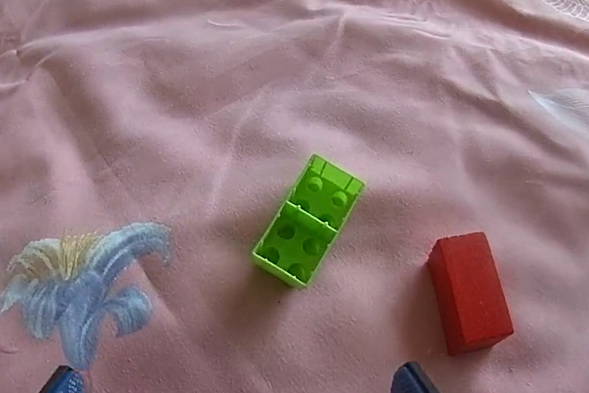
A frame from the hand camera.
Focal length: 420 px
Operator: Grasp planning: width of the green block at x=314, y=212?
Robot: approx. 0.9 inches
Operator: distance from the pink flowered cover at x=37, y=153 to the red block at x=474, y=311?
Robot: approx. 8.7 inches
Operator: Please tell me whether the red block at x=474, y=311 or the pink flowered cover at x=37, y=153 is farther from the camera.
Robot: the pink flowered cover
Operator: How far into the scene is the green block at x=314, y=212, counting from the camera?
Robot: approx. 5.7 inches
